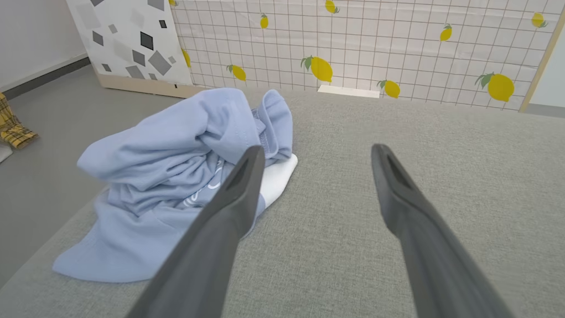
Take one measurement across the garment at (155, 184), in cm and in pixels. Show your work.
True size ≈ 25.7 cm
Opposite edges: (55, 260), (277, 93)
Size in the image = √((277 - 55)² + (260 - 93)²) = 278 px
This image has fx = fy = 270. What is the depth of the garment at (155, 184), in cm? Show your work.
Depth = focal length · true size / size in the image = 270 · 25.7 / 278 = 25.0 cm
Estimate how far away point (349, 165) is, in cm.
30.7
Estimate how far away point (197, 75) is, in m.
1.13
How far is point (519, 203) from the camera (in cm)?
25.5
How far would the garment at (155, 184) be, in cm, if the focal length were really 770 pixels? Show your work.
Depth = focal length · true size / size in the image = 770 · 25.7 / 278 = 71.2 cm
